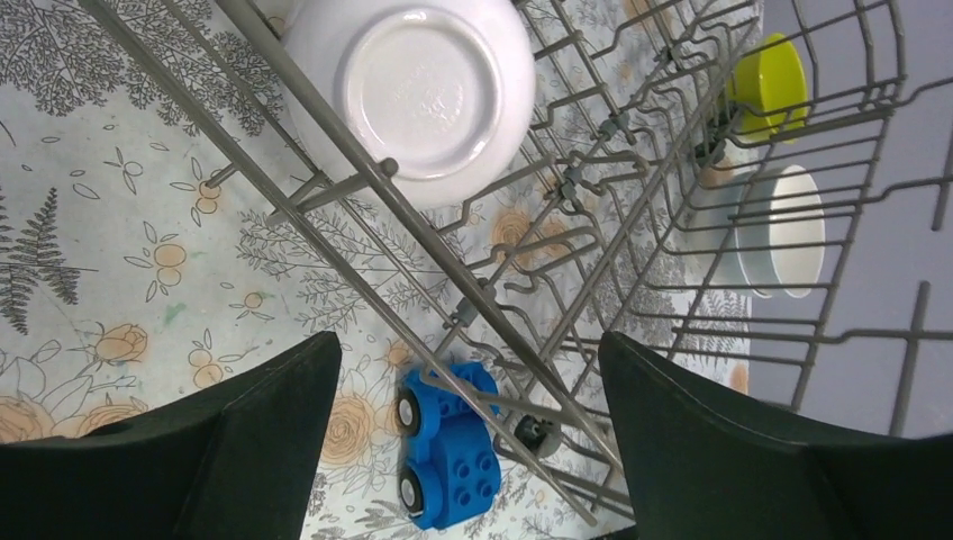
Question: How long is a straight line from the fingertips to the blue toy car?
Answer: 15.9 cm

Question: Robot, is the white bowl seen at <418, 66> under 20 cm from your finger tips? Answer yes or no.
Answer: yes

